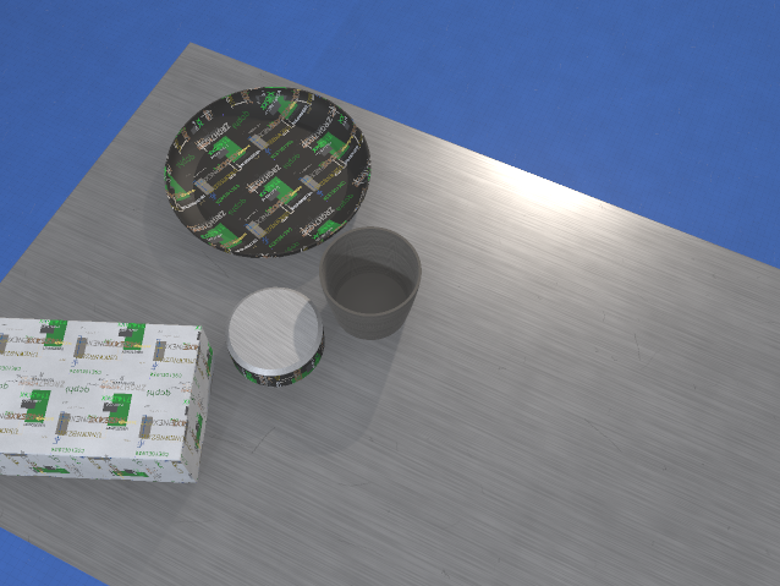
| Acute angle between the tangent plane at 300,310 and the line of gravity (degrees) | 90 |
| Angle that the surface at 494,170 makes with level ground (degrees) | 0 |
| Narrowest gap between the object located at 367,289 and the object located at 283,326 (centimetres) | 1.0 |
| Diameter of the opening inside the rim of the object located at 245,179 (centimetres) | 19.7 |
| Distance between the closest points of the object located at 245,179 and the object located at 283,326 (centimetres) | 3.6 |
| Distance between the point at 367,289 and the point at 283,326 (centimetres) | 9.6 |
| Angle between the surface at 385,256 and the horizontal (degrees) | 82 |
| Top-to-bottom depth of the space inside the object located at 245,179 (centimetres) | 2.3 |
